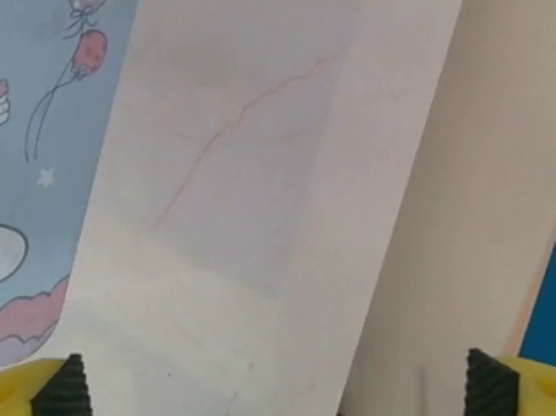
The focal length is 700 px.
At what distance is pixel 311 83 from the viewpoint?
1.439 ft

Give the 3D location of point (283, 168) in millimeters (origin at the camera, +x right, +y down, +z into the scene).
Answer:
(3, -26, 445)

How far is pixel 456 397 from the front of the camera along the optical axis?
662mm

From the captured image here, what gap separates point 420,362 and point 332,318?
13.9 cm

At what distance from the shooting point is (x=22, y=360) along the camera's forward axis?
0.213 m

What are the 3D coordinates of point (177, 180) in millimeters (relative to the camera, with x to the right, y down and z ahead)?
(-53, -15, 363)

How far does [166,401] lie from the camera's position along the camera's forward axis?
1.400 feet

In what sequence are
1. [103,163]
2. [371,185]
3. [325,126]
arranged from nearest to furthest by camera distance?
[103,163]
[325,126]
[371,185]

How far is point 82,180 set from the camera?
0.671ft

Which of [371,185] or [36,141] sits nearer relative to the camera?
[36,141]

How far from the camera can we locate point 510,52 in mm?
621

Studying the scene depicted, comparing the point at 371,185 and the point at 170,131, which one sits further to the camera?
the point at 371,185

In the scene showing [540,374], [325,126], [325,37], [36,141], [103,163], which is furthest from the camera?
[325,126]

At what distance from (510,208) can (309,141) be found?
0.254 metres

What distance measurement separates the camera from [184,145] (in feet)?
1.175

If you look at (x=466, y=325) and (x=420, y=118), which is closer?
(x=420, y=118)

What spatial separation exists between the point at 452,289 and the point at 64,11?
1.778 feet

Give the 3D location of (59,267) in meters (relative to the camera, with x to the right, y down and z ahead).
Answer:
(-0.066, 0.017, 0.210)

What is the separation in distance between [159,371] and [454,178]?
1.168 feet

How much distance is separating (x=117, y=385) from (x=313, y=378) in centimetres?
24.8

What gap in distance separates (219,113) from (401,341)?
1.276ft

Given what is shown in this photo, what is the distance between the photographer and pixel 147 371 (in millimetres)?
399

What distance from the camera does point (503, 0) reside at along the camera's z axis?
622 mm
